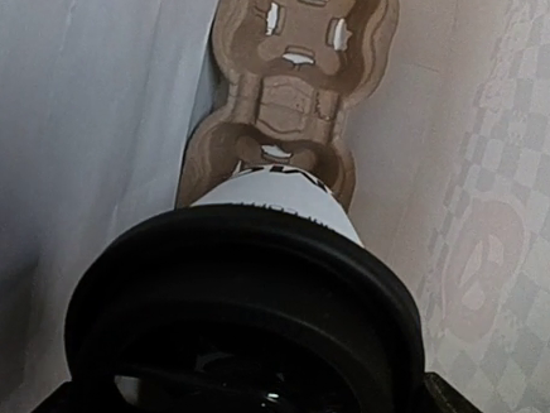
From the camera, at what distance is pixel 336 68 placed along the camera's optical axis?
24.2 centimetres

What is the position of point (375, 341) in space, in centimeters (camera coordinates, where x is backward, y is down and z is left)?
(-8.1, 2.7, -2.0)

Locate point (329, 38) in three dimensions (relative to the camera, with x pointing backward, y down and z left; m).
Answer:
(-0.240, -0.099, -0.034)

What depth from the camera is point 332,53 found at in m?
0.24

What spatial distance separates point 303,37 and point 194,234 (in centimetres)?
19.4

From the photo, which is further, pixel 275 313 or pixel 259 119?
pixel 259 119

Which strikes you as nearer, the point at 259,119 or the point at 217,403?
the point at 217,403

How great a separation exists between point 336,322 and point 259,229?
0.02m

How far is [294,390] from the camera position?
0.08 meters

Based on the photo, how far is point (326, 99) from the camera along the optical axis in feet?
0.79

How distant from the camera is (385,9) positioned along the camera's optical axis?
223mm

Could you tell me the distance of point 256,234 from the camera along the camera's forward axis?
0.08m

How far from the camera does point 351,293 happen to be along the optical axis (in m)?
0.08

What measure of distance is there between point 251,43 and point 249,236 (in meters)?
0.19

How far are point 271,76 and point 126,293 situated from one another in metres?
0.19

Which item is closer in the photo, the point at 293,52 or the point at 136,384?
the point at 136,384

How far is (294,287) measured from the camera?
77 mm
